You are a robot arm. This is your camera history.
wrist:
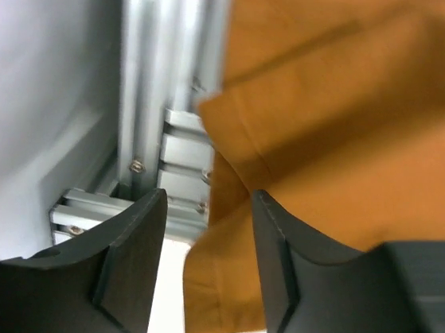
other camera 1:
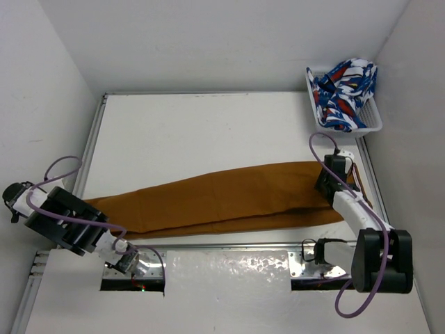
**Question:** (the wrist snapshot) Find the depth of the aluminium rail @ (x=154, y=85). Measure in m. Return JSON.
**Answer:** {"result_m": 0.202}

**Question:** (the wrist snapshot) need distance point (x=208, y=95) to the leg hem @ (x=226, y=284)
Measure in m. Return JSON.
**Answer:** {"result_m": 0.109}

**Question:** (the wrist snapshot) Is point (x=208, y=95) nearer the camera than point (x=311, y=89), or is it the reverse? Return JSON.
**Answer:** {"result": "point (x=311, y=89)"}

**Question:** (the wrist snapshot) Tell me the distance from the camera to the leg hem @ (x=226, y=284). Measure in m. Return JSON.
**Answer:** {"result_m": 0.169}

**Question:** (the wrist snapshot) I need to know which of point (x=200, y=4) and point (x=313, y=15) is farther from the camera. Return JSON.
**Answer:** {"result": "point (x=200, y=4)"}

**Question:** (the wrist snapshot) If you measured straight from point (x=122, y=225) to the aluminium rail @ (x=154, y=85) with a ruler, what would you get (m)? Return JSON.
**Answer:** {"result_m": 0.127}

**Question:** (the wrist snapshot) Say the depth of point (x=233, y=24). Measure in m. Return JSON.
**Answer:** {"result_m": 0.144}

